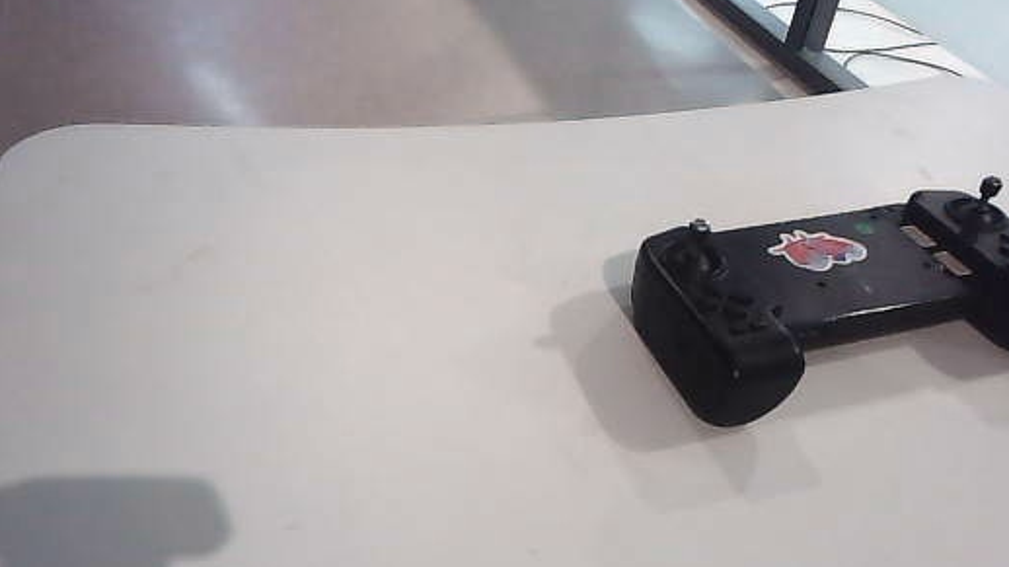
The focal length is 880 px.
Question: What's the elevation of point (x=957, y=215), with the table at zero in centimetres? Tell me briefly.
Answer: It's 3.9 cm up.

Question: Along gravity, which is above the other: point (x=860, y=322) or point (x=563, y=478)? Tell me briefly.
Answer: Point (x=860, y=322) is higher.

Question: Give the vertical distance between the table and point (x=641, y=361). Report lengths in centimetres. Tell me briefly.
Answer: It's 0.0 cm up.

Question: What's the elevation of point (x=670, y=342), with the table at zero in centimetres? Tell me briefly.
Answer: It's 1.7 cm up.

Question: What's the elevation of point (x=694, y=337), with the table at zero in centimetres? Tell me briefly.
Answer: Its height is 3.2 cm.

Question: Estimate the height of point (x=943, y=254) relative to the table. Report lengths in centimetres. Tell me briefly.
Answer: It's 2.9 cm up.

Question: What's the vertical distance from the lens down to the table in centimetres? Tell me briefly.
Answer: The camera is at 28.4 cm.

